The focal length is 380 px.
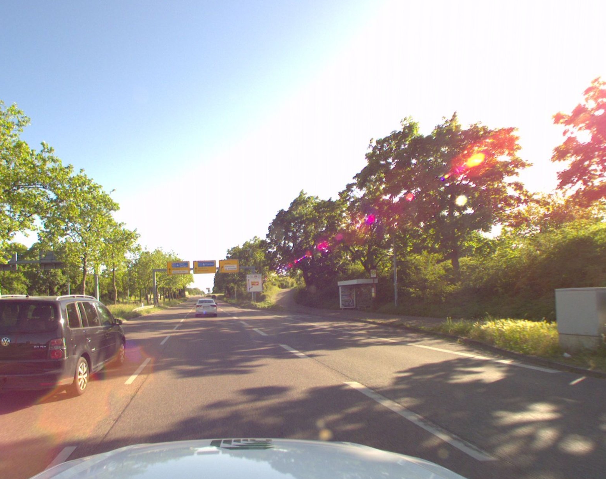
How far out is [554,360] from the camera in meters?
8.16

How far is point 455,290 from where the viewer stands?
22.3 m

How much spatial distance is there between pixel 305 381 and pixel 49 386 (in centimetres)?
404

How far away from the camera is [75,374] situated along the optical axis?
5.17 m

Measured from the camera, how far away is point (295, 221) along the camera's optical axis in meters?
38.4

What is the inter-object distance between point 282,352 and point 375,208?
1538cm

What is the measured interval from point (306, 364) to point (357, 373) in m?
1.26

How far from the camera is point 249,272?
6426 centimetres

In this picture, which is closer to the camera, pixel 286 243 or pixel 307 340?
pixel 307 340

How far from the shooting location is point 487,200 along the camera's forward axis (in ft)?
70.4

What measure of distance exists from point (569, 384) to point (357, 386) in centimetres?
321

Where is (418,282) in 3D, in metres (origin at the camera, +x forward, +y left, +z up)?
(26.89, -7.39, -2.99)

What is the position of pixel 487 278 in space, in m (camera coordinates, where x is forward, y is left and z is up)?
(19.91, -8.56, -1.97)

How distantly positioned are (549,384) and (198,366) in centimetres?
618

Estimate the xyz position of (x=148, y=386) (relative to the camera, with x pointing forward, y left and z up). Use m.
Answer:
(5.87, 2.66, -2.46)

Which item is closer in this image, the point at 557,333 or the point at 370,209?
the point at 557,333

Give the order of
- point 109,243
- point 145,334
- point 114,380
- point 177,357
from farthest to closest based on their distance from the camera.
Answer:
point 109,243 → point 145,334 → point 177,357 → point 114,380

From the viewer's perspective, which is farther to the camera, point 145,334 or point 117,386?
point 145,334

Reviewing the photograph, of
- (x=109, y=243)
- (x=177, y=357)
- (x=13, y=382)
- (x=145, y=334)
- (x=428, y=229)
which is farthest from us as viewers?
(x=109, y=243)

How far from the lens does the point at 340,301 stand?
3552cm

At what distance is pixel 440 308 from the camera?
21.6 metres

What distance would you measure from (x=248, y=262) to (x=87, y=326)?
62378mm

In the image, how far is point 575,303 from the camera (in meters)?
9.12
